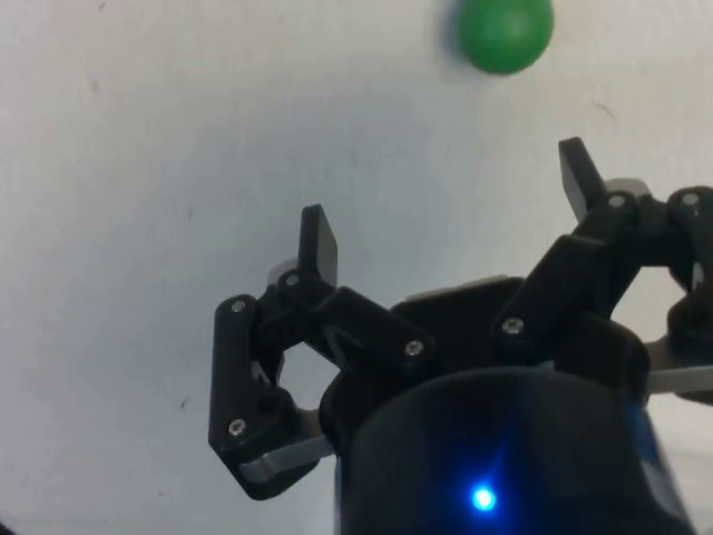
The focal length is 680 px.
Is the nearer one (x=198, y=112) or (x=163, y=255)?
(x=198, y=112)

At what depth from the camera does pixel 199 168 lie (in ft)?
1.211

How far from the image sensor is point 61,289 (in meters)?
0.424

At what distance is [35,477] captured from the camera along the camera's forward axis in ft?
1.848

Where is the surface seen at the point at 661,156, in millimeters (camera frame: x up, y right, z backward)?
(67, 165, -373)

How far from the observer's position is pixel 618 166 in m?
0.377

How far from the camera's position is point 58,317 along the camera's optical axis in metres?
0.440

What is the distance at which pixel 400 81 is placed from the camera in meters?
0.340

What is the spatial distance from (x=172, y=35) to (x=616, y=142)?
23.4 centimetres

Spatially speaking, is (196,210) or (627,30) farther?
(196,210)

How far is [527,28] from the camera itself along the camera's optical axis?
0.912ft

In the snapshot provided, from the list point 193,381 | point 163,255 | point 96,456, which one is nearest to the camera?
point 163,255

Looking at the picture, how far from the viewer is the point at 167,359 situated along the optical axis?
18.54 inches

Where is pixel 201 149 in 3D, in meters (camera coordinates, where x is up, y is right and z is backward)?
(0.069, -0.084, -0.362)

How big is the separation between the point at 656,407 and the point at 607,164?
241mm

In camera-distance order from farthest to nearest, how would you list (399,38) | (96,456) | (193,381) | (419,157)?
(96,456) > (193,381) > (419,157) > (399,38)

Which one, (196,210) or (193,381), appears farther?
(193,381)

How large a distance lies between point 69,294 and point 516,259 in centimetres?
28.0

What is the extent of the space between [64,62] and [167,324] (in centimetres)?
18.1

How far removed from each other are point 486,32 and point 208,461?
0.413m

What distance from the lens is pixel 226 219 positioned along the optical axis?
392mm

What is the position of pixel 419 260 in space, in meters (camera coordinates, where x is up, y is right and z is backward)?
(0.012, 0.038, -0.418)

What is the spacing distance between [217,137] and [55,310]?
17.2cm
